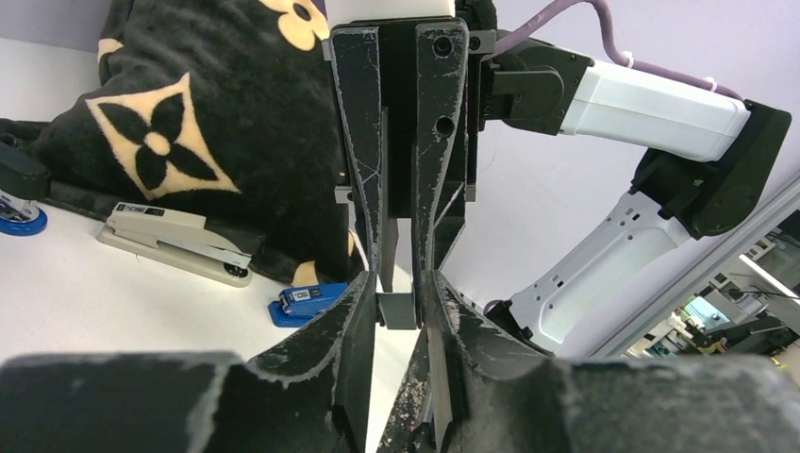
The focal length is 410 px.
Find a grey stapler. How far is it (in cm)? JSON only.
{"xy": [209, 247], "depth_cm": 43.0}
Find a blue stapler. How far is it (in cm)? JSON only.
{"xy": [301, 302], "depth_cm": 45.1}
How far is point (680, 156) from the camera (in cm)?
37.3
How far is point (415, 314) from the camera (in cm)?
16.0
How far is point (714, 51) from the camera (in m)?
0.645
